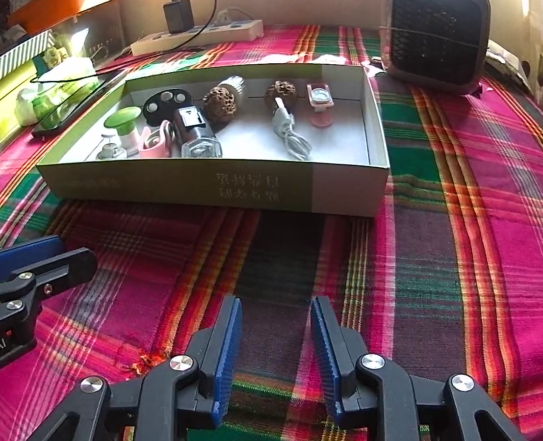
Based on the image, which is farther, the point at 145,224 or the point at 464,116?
the point at 464,116

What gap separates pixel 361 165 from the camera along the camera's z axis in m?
0.138

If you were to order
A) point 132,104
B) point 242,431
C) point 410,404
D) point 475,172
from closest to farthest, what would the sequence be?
point 410,404 < point 242,431 < point 475,172 < point 132,104

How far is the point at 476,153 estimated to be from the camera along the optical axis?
19.9 centimetres

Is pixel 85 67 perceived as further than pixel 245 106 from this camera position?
Yes

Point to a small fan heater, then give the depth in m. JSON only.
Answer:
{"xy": [435, 33], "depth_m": 0.226}

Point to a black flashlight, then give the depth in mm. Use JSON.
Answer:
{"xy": [197, 131], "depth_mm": 195}

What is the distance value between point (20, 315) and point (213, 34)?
504 millimetres

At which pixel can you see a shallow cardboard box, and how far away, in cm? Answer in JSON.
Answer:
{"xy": [226, 190], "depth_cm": 16.4}

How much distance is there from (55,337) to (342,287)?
0.156 meters

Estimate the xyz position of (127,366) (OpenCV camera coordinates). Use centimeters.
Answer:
(-6.7, 6.7, 11.6)

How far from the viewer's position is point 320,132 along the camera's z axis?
22.1 centimetres

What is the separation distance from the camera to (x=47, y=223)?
188 mm

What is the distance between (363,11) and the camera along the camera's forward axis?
466 millimetres

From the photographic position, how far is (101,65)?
50.0cm

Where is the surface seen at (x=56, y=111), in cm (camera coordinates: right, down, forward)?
(-31.2, -16.1, 33.5)

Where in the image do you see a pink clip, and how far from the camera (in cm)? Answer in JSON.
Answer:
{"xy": [155, 143], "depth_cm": 20.5}

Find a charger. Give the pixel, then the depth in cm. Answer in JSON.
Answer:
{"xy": [178, 16], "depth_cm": 44.3}

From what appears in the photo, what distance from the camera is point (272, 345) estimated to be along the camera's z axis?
0.398 ft

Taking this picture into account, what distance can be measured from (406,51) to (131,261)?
1.025 ft

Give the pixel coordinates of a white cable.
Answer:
[290,131]

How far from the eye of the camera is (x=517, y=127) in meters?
0.231

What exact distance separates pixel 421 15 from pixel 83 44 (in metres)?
0.619
